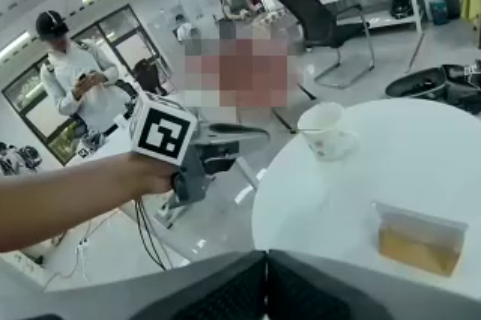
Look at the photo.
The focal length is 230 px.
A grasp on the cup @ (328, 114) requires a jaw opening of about 8 cm.
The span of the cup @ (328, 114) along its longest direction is 12 cm.
